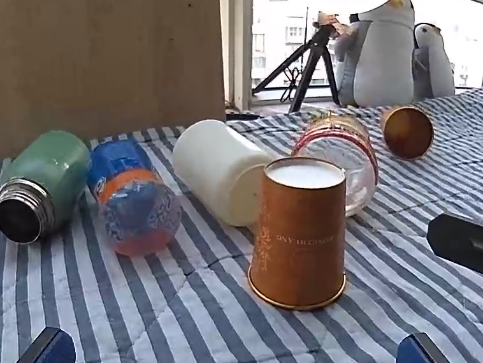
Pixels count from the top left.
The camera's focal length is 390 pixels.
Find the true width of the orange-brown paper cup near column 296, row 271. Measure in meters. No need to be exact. It's about 0.06 meters across.
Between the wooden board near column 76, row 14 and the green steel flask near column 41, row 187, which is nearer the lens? The green steel flask is nearer the lens.
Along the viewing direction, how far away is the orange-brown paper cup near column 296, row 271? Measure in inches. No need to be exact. About 9 inches.
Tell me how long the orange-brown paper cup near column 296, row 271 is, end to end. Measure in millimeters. I'd put the orange-brown paper cup near column 296, row 271 at 98 millimeters.
